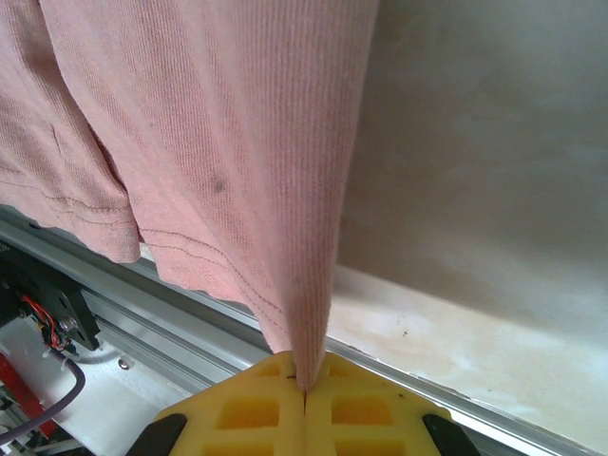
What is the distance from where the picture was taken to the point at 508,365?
103 mm

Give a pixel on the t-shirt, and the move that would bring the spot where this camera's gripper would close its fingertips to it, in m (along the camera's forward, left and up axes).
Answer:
(219, 124), offset (-0.003, 0.021, 0.061)

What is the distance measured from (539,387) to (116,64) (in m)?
0.146

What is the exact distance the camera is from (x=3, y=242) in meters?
0.285

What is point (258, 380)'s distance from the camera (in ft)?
0.250

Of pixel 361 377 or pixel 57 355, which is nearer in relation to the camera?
pixel 361 377

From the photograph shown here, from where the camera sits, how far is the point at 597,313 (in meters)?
0.083

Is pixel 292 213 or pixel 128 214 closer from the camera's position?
pixel 292 213

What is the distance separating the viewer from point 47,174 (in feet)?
0.516

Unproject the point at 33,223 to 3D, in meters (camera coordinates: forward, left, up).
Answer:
(0.264, 0.193, 0.006)

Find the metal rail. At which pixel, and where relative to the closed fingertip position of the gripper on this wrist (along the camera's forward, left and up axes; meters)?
[191,328], offset (0.101, 0.059, -0.015)

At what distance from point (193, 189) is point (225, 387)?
0.191ft

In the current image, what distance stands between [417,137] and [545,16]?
3.0cm

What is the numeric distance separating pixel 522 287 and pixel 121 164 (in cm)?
12.9

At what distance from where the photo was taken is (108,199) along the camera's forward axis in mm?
151

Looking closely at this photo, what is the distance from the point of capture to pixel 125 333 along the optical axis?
0.839 feet

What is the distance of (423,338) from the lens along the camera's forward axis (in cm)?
11.5

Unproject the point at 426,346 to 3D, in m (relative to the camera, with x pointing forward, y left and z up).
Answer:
(0.116, -0.038, -0.035)
